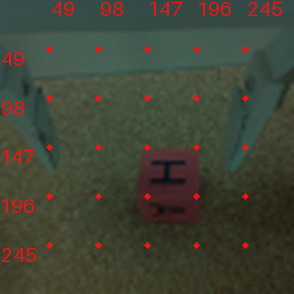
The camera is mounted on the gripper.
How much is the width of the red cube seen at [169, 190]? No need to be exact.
Looks like 34 millimetres.

